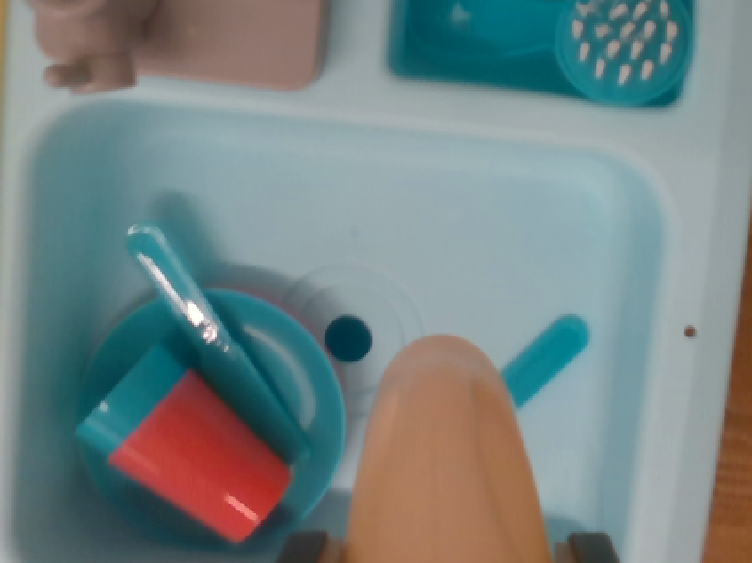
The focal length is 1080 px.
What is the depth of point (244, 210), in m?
0.403
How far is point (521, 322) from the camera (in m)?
0.404
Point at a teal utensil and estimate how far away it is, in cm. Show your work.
Position in the image: (619, 34)
Opposite edges: (415, 39), (690, 39)
Span in pixels = 690 - 415 = 275 px
Actual span: about 9.2 cm
Depth = focal length * actual span / span in pixels = 1080 * 9.2 / 275 = 36.1 cm
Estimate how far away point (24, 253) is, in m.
0.347
